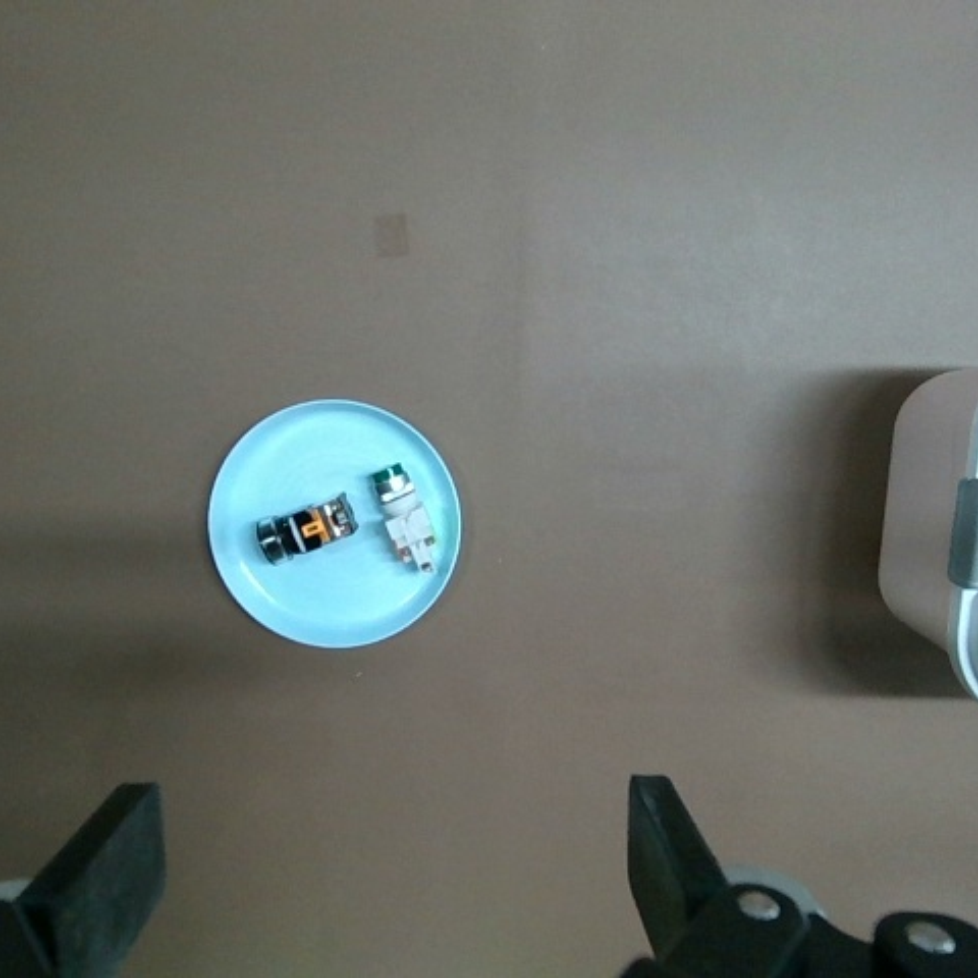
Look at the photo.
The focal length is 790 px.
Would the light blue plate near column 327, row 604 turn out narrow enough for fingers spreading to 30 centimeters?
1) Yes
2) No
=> 1) Yes
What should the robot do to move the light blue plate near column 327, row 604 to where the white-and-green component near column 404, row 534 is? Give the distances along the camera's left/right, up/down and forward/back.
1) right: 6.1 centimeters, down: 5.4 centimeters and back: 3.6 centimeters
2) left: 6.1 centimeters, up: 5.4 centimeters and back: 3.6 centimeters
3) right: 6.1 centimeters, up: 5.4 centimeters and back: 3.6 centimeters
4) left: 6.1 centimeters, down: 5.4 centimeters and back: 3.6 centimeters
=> 3) right: 6.1 centimeters, up: 5.4 centimeters and back: 3.6 centimeters
